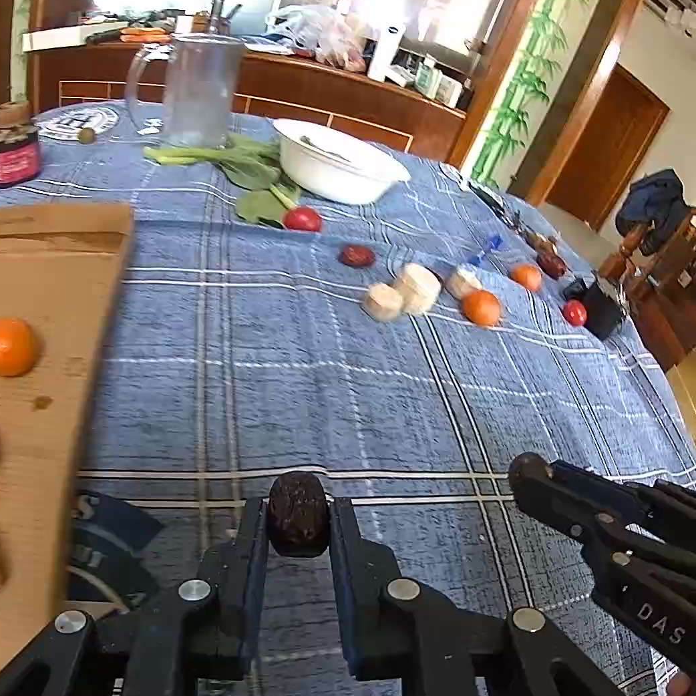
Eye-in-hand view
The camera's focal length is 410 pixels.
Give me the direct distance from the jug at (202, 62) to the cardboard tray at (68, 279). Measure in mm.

275mm or so.

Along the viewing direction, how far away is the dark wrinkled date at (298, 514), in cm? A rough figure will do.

The camera is 11cm from the dark wrinkled date at (298, 514).

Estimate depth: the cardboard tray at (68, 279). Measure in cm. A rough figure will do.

Estimated at 24cm.

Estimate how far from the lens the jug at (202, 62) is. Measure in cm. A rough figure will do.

The jug at (202, 62) sits about 30cm away.

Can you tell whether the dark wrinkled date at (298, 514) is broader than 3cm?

no

